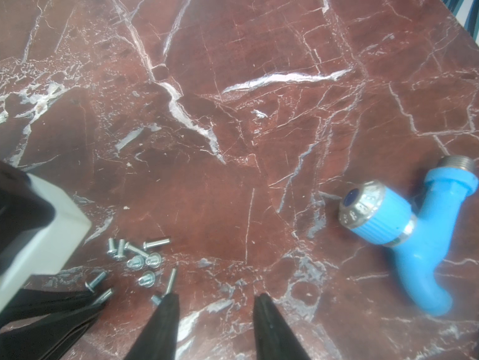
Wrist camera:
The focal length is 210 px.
How far should the fingers shift up or down, in the wrist frame, to be in line with the blue plastic tap at column 399, row 220 in centimeters?
=> Shift 0.5 cm up to line up.
Give the distance from the end effector fingertips to the screws at column 138, row 259. Measure in centimeters.
=> Roughly 10.9 cm.
The blue plastic tap at column 399, row 220 - right of the hand or not? Reply YES or NO.
=> YES
How far must the jaws travel forward to reach the level of the blue plastic tap at column 399, row 220 in centimeters?
=> Approximately 5.3 cm.
